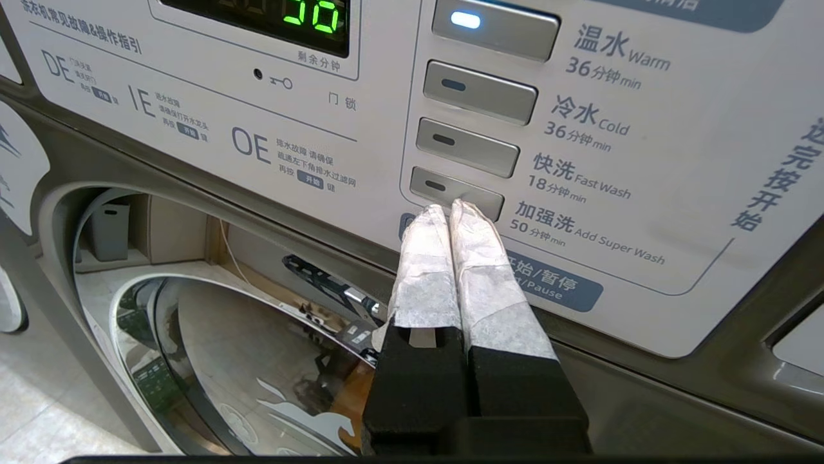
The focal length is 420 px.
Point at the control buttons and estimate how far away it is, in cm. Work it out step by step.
Location: (458, 194)
Endpoints: (411, 179), (501, 210)
Size in the image = √((501 − 411)² + (210 − 179)²) = 95 px
Actual size ≈ 2.9 cm
Depth = focal length × actual size / size in the image = 420 × 2.9 / 95 = 12.8 cm
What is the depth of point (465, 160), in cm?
11.9
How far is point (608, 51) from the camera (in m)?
0.089
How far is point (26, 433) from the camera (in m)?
0.932
